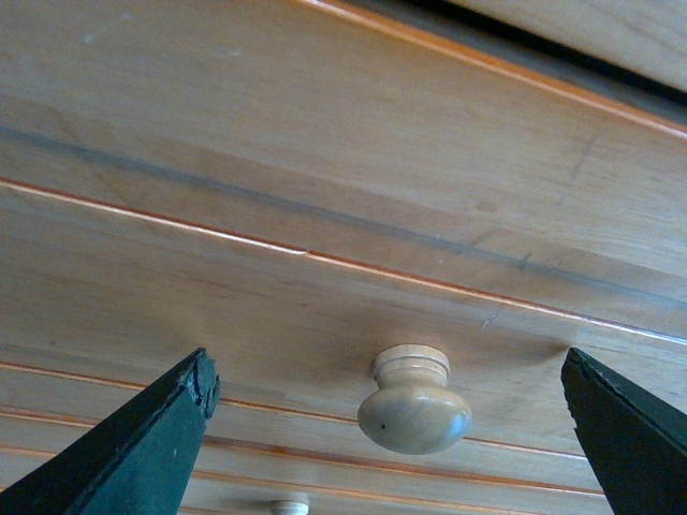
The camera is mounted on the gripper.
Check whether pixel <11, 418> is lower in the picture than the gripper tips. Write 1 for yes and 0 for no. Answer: 1
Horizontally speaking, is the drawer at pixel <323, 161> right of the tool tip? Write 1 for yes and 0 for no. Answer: 0
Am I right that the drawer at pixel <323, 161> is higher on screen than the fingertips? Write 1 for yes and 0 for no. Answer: 1
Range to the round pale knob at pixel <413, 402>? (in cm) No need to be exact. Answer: 9cm
